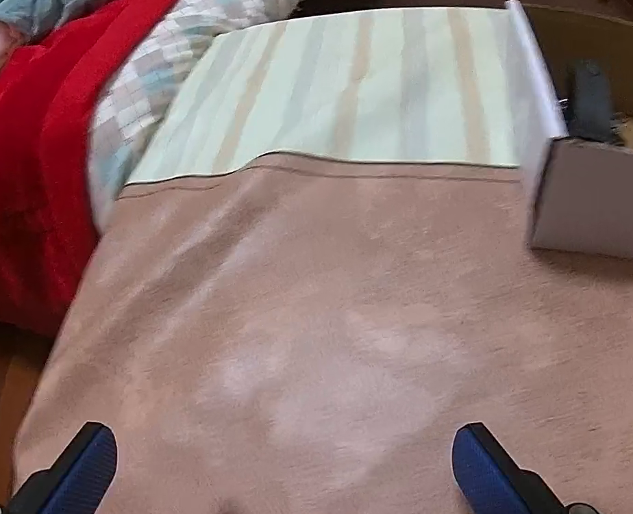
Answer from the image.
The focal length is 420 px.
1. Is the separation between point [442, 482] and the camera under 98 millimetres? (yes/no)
No.
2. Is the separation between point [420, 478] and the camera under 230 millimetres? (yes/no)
Yes.
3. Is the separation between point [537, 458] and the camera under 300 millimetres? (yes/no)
Yes.
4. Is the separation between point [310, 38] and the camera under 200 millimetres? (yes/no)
No.
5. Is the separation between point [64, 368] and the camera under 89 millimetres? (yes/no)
No.
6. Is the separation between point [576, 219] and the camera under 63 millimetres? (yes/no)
No.
